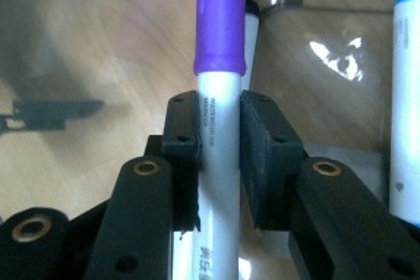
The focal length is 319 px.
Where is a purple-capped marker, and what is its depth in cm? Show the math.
Location: (218, 54)
Endpoints: (196, 5), (244, 5)
Size in pixels = 244 − 196 = 48 px
Real size ≈ 1.6 cm
Depth = focal length × real size ÷ size in pixels = 319 × 1.6 ÷ 48 = 10.6 cm
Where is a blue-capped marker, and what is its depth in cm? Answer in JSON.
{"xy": [415, 90], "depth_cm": 11.3}
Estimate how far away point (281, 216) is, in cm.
7.7
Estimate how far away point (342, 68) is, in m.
0.14
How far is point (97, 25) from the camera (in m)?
0.18
